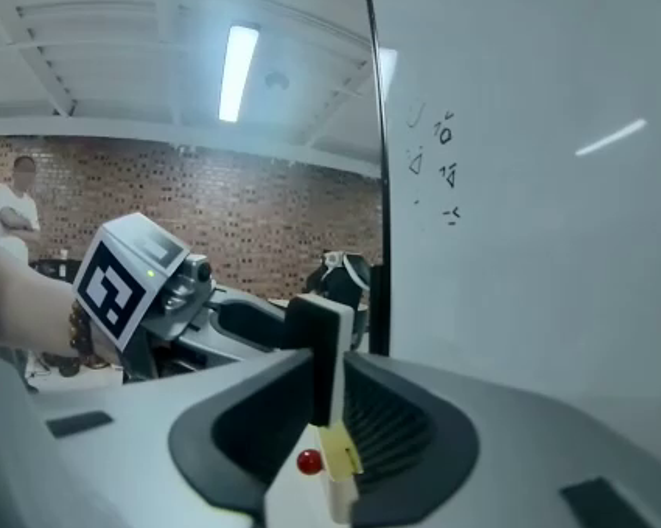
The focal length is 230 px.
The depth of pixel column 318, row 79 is 193.1 cm.
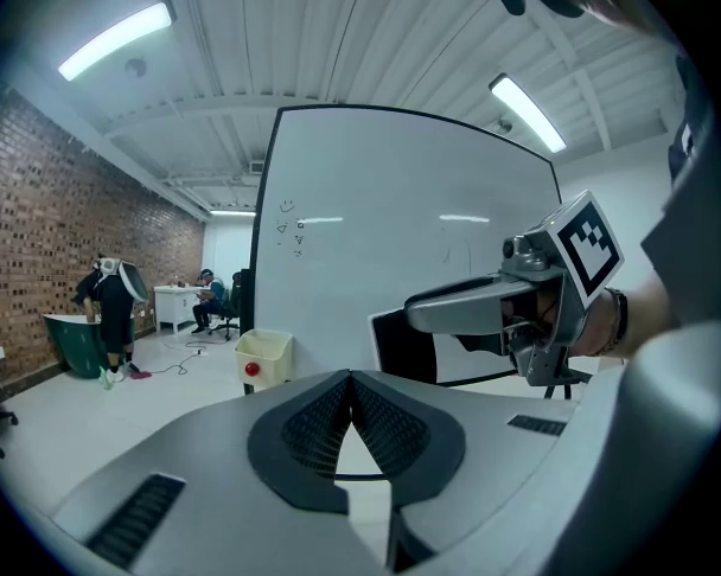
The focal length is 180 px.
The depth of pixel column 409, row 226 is 46.2 cm.
